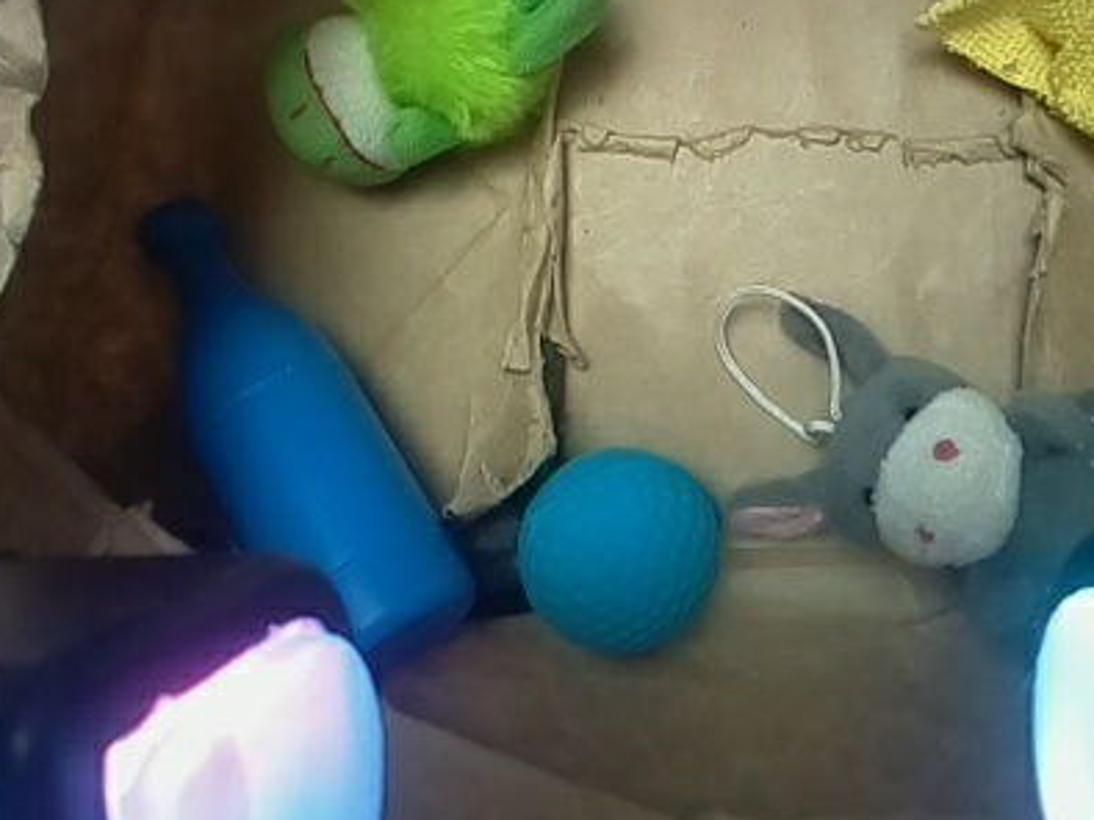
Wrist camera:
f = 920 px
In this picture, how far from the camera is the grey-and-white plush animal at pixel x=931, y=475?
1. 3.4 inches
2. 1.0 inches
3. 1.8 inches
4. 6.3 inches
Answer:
4
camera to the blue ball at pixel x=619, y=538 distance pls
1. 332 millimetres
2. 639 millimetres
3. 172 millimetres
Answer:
3
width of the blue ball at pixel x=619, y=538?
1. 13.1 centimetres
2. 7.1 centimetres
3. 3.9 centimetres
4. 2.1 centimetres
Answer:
3
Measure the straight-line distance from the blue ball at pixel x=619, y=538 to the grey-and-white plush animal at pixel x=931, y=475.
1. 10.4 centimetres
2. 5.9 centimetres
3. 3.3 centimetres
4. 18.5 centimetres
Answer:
2
